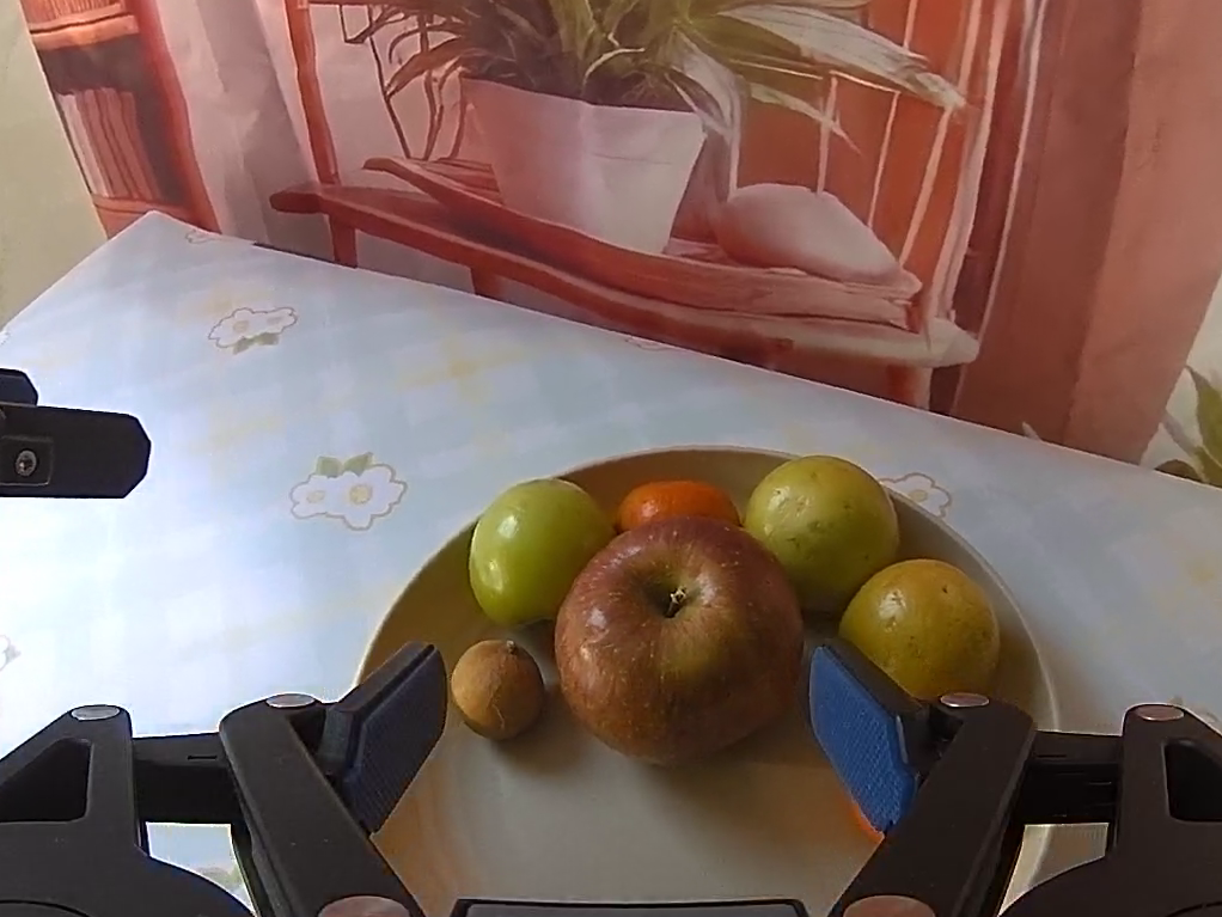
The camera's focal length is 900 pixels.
**Question:** Width of the small brown nut-like fruit please.
a: 0.3 centimeters
b: 2.8 centimeters
c: 1.3 centimeters
d: 0.6 centimeters
**Answer:** b

**Question:** From where this photo was taken, how far away is the beige plate?
a: 15.0 centimeters
b: 23.1 centimeters
c: 35.5 centimeters
d: 54.5 centimeters
**Answer:** b

**Question:** What is the depth value of the small brown nut-like fruit?
a: 23.7 centimeters
b: 14.3 centimeters
**Answer:** a

**Question:** In this image, is the red-brown apple narrower than 4 centimeters?
a: No
b: Yes
**Answer:** a

